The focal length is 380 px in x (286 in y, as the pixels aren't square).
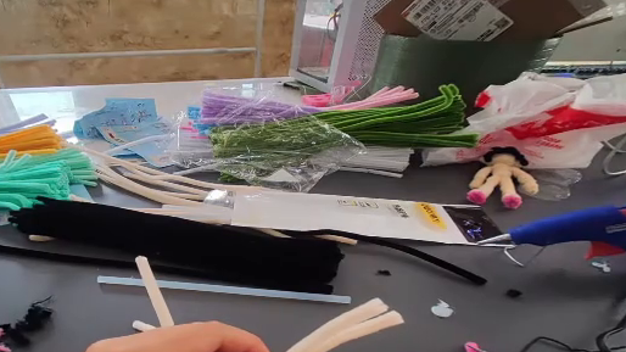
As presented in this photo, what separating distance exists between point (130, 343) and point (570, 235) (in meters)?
0.359

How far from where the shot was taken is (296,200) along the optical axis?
1.363 feet

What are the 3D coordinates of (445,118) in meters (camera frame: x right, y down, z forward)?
(0.155, -0.088, 0.554)

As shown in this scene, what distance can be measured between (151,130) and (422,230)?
1.683 ft

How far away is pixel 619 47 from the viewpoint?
1127 mm

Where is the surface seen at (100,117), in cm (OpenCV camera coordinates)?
(-34.9, -13.4, 61.4)

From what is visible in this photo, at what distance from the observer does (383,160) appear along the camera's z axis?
1.756ft

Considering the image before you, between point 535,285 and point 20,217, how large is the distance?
1.556ft

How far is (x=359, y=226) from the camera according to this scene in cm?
38.2

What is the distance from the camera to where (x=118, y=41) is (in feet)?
7.243

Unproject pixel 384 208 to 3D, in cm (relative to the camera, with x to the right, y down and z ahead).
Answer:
(7.2, 4.7, 42.7)

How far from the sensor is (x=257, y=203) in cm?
39.9

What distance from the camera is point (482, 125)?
1.886 ft

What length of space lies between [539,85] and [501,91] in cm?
3.9

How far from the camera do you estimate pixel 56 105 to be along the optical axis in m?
2.492

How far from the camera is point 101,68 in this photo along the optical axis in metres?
2.207
